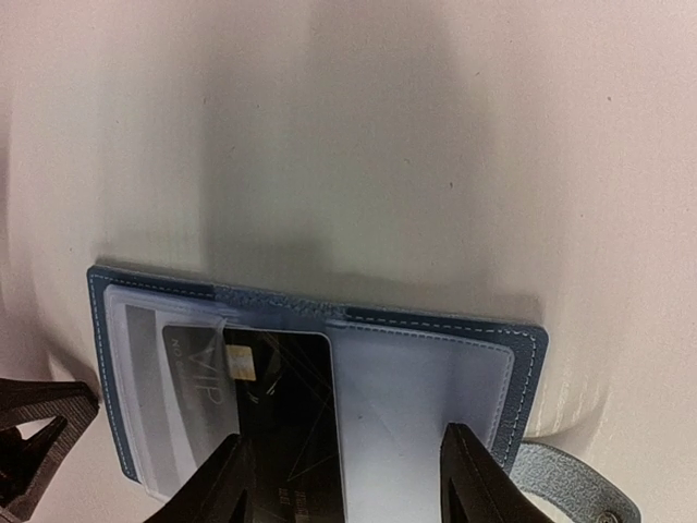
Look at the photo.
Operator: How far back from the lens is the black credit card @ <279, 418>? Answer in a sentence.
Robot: The photo places the black credit card @ <279, 418> at a depth of 4.2 inches.
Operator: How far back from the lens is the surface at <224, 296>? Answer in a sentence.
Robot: The photo places the surface at <224, 296> at a depth of 4.3 inches.
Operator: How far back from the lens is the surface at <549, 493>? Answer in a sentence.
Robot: The photo places the surface at <549, 493> at a depth of 3.9 inches.
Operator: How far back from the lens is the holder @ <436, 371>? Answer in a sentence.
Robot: The photo places the holder @ <436, 371> at a depth of 4.0 inches.
